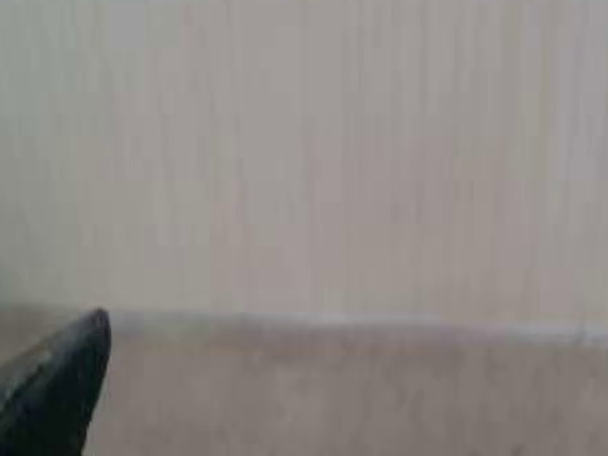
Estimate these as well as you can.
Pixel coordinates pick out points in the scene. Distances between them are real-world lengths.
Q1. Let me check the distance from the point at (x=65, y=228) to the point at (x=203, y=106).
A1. roughly 0.26 metres

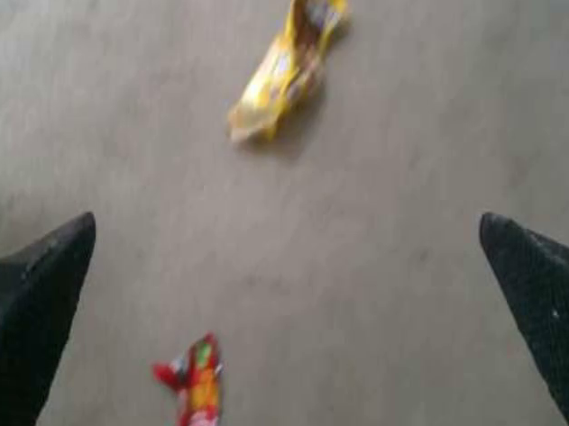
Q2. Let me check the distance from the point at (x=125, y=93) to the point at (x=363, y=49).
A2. roughly 0.24 metres

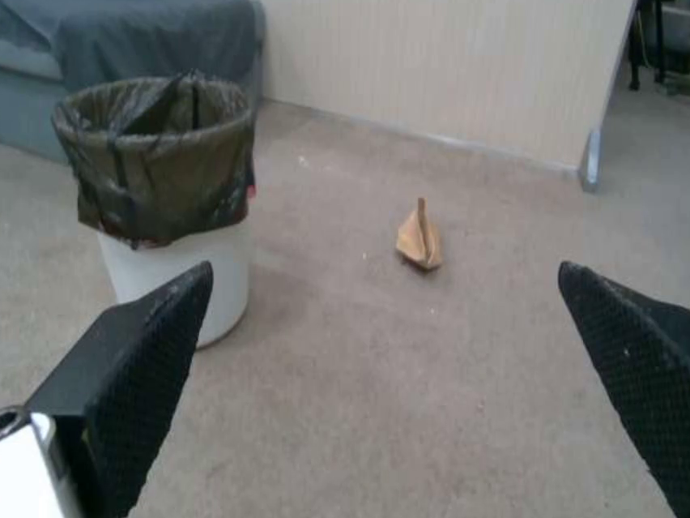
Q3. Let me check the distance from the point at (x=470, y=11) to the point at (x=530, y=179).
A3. roughly 0.45 metres

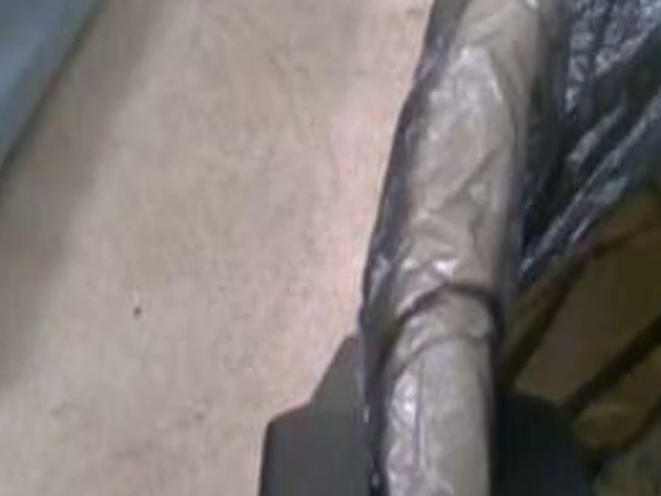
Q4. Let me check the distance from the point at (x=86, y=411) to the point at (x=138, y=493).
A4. roughly 0.07 metres

